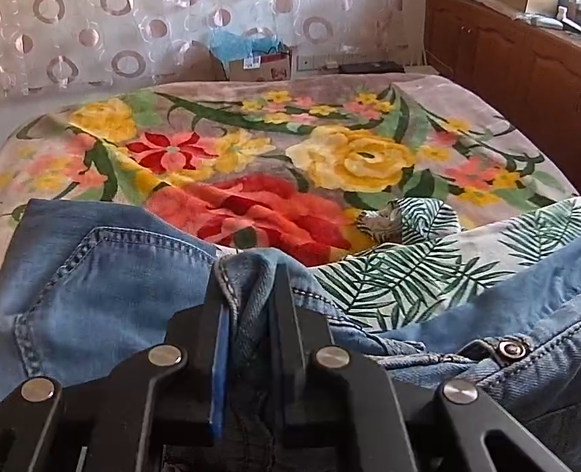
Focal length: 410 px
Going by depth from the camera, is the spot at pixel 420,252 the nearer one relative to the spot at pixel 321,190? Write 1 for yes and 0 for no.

1

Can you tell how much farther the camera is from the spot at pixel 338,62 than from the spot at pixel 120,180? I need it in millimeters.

about 1041 millimetres

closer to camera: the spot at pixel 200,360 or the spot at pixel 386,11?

the spot at pixel 200,360

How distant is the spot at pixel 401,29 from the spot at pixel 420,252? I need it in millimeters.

about 1834 millimetres

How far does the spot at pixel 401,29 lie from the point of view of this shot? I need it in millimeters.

about 1815 millimetres

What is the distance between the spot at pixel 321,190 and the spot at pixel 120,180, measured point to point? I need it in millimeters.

about 410 millimetres

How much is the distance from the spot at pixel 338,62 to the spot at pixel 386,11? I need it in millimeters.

about 354 millimetres

